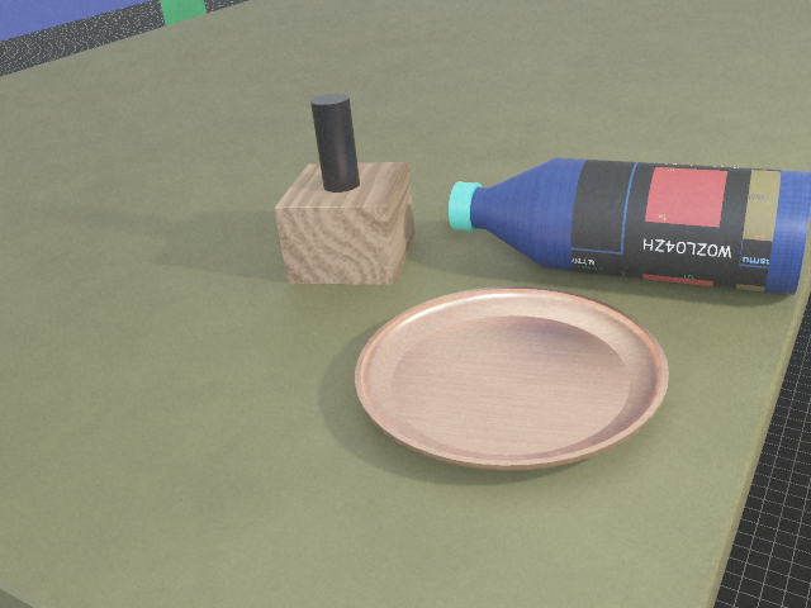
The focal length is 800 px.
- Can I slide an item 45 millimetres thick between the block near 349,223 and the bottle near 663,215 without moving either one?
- no
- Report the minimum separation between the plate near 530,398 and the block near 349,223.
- 49 millimetres
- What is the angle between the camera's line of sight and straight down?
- 60 deg
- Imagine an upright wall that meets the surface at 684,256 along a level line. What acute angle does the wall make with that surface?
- 6 deg
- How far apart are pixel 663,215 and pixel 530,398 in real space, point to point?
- 129 millimetres
